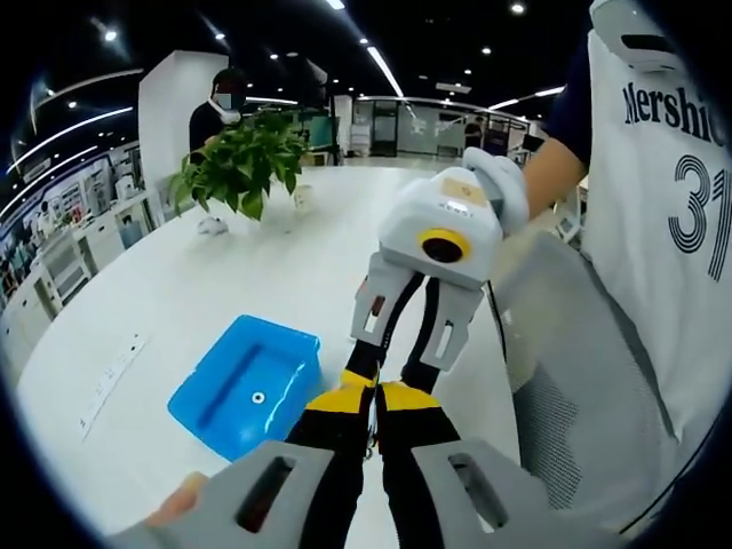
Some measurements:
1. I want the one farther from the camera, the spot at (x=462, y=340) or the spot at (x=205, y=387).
The spot at (x=205, y=387)
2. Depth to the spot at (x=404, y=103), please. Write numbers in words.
Four thousand nine hundred fifty-seven millimetres
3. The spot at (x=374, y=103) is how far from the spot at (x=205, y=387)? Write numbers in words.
Six thousand six hundred seventy-five millimetres
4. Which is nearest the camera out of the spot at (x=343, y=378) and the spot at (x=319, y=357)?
The spot at (x=343, y=378)
